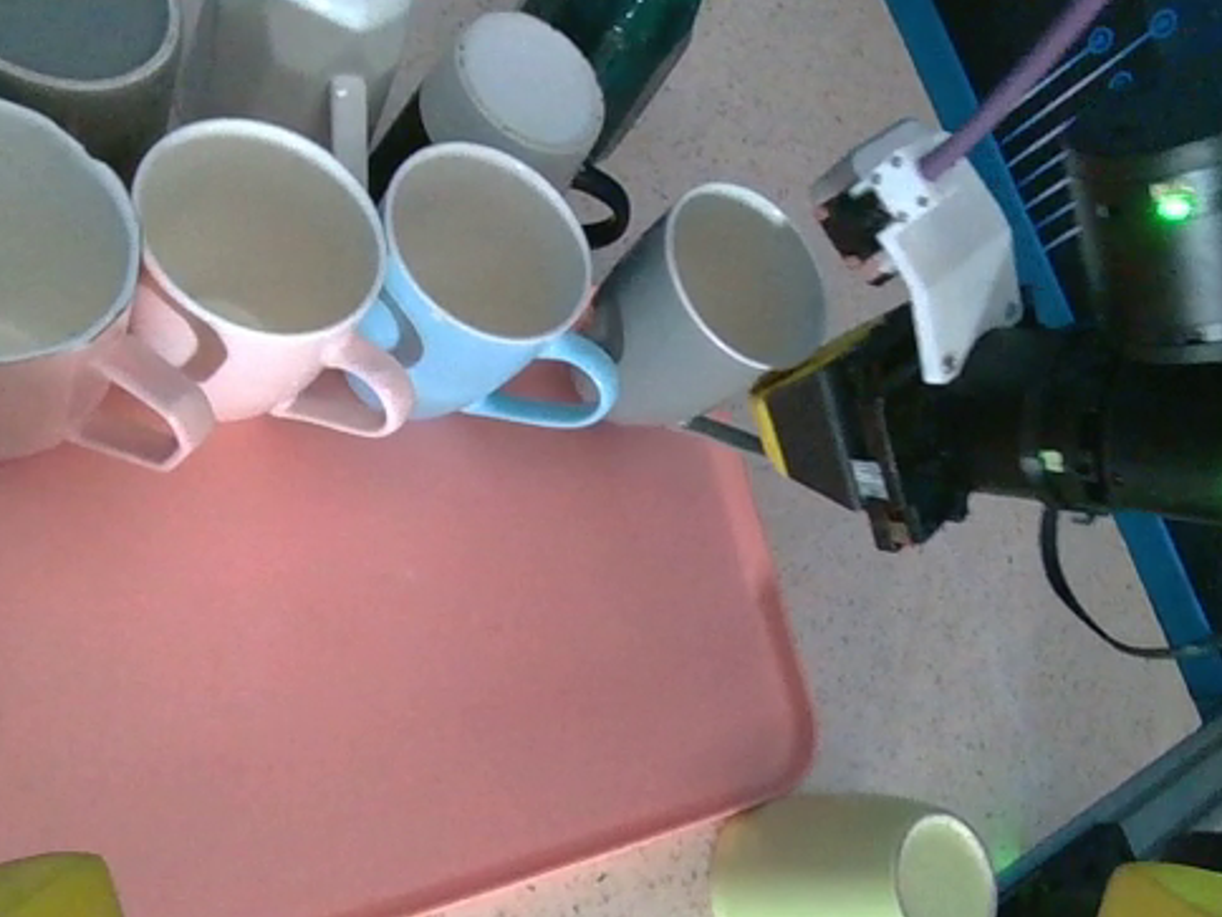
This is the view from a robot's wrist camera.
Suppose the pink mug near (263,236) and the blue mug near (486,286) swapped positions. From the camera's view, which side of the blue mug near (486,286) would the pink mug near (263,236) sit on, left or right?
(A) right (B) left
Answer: A
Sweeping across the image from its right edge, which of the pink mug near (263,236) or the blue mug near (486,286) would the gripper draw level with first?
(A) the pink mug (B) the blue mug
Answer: B
